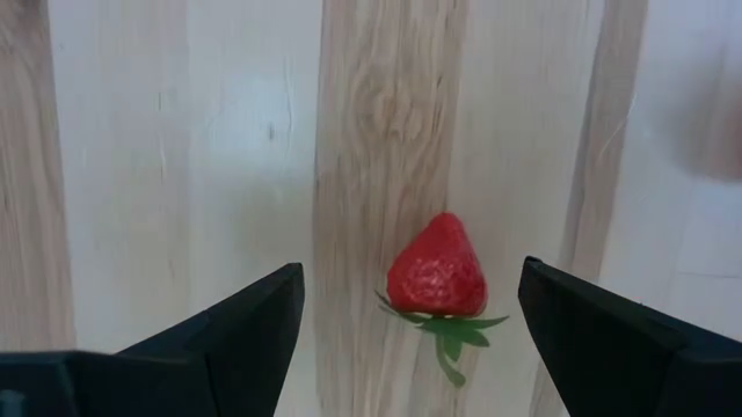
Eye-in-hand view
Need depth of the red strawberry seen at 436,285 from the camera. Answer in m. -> 0.109m.
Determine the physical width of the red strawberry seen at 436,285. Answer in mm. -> 26mm.
